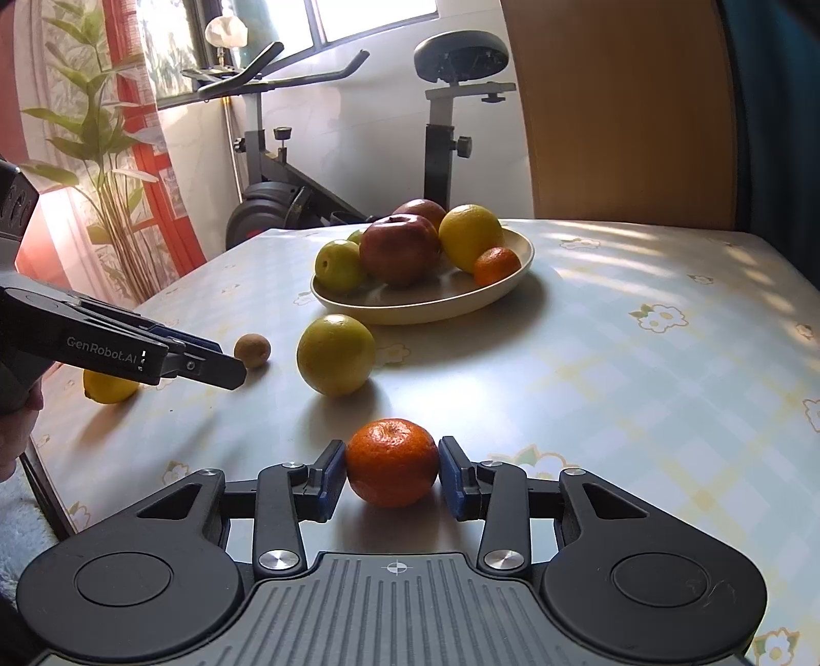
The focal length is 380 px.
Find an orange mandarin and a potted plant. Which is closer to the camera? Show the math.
Orange mandarin: at (392, 472), depth ≈ 12.3 cm
Potted plant: at (103, 154), depth ≈ 61.0 cm
Compare the depths: 12.3 < 61.0
Answer: orange mandarin
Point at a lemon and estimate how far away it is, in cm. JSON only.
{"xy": [110, 390], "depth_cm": 26.0}
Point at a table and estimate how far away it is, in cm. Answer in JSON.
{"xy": [641, 384], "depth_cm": 18.0}
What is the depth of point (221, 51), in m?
1.10
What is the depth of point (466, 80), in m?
0.67
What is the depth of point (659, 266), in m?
0.29
